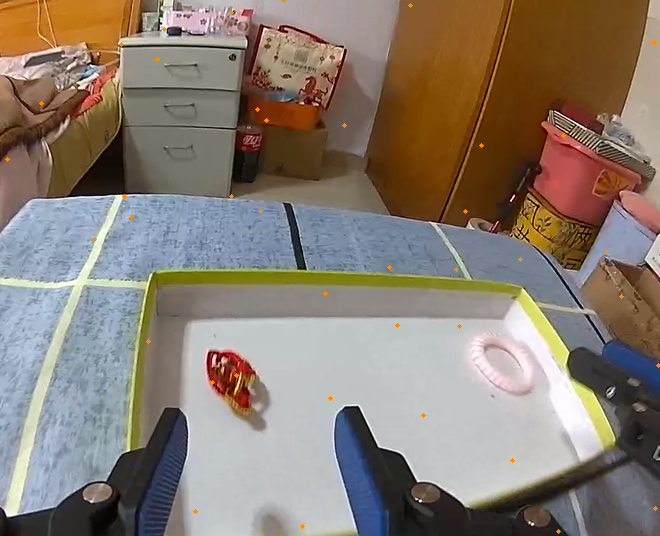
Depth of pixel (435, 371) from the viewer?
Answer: roughly 23.9 centimeters
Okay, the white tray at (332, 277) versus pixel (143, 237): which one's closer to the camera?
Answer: the white tray at (332, 277)
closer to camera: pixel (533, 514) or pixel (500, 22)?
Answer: pixel (533, 514)
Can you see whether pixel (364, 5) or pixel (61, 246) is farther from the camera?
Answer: pixel (364, 5)
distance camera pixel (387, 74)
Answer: roughly 156.4 centimeters
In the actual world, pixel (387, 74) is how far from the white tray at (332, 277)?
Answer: roughly 159.6 centimeters
